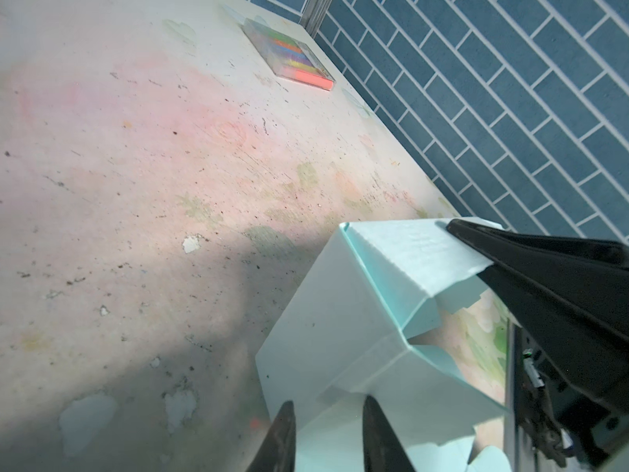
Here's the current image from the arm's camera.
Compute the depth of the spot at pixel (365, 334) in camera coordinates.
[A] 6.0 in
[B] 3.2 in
[B]
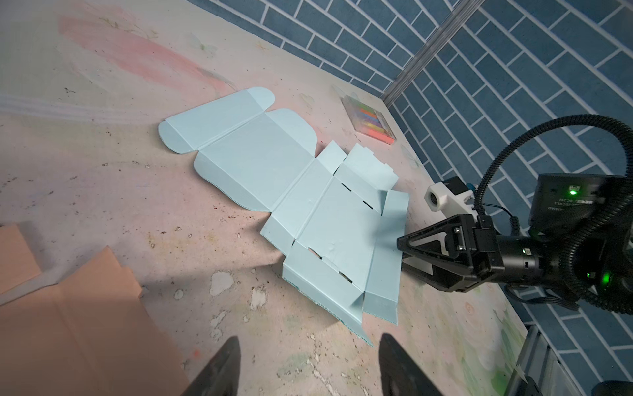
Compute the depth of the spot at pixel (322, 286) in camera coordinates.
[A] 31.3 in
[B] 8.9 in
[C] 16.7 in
[B]
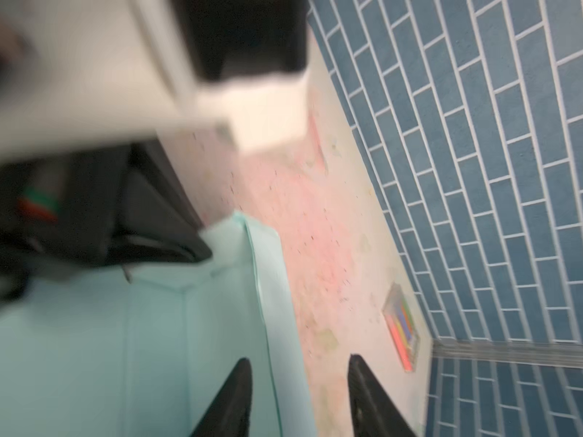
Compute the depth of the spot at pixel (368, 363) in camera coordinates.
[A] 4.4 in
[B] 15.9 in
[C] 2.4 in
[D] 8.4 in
[B]
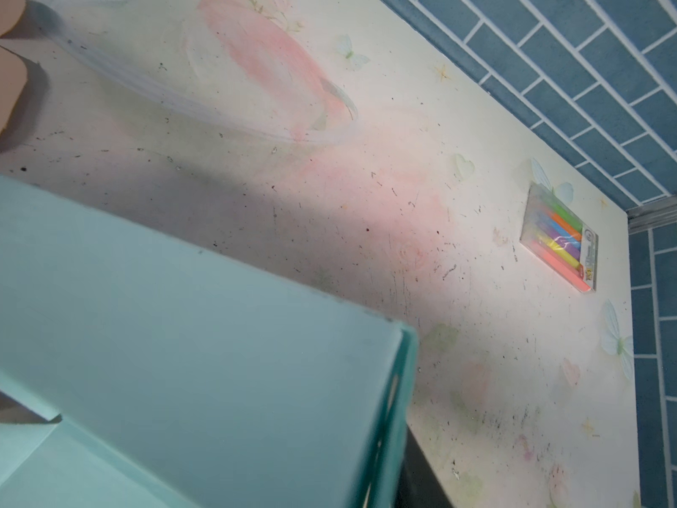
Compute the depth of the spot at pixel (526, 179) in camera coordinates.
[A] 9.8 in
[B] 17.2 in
[B]
